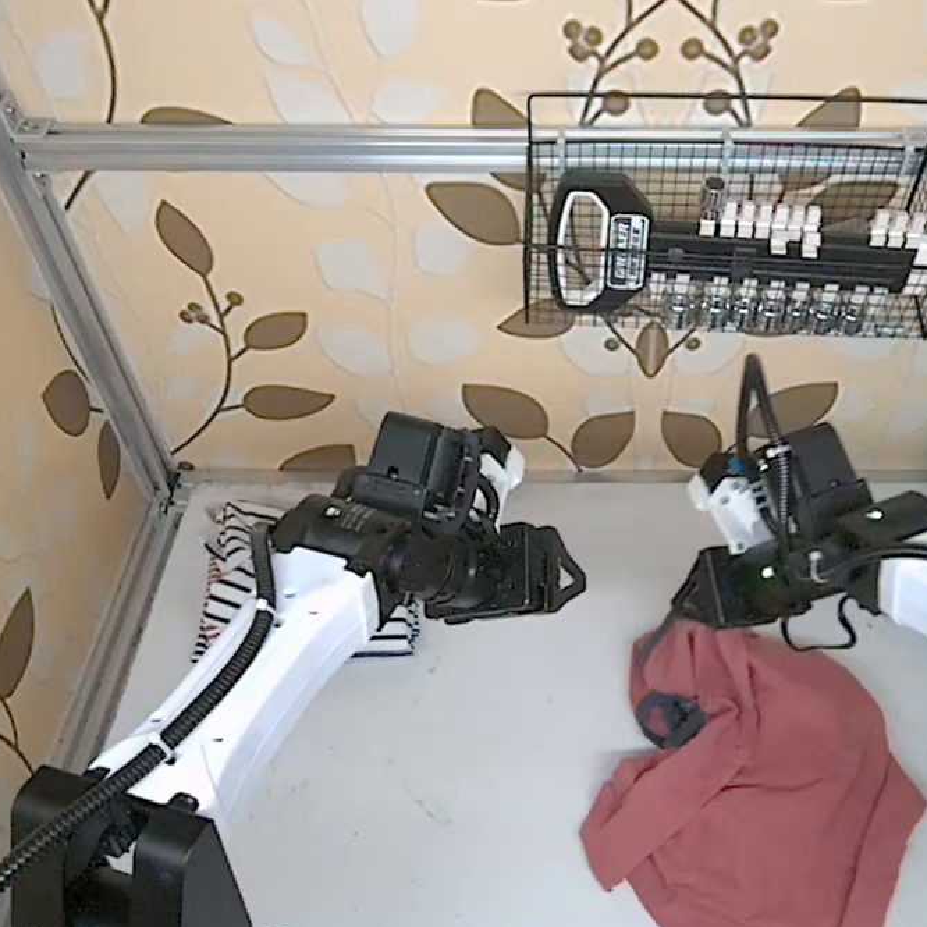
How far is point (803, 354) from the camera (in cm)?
113.6
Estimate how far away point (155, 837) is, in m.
0.450
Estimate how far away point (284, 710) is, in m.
0.521
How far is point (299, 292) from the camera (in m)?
1.069
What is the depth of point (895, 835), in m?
0.929
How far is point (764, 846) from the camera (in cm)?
92.1
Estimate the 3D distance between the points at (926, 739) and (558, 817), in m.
0.365
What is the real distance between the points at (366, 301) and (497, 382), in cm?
16.7
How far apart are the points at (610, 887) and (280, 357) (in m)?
0.666
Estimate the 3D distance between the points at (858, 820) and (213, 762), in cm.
63.5
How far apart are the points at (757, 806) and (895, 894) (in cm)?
14.3
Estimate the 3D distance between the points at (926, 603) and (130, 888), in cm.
48.0
